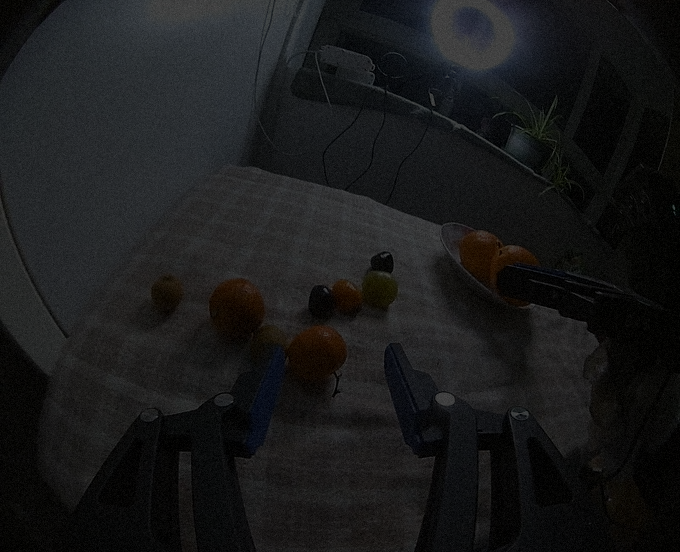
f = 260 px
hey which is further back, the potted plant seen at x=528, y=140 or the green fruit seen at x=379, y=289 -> potted plant
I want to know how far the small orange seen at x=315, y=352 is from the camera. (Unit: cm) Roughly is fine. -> 15
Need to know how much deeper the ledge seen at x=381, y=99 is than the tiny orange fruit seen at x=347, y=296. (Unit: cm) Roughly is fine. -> 29
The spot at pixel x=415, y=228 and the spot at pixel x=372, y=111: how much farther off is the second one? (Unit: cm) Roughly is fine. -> 13
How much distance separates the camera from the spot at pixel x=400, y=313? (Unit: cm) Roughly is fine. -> 24
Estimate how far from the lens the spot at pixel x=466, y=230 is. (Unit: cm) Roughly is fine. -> 38
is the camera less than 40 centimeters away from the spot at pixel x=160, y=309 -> Yes.
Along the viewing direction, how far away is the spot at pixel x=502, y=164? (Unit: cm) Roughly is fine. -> 59
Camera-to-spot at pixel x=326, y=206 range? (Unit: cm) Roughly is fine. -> 35
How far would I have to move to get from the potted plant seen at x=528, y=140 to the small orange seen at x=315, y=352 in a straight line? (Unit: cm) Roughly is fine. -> 90
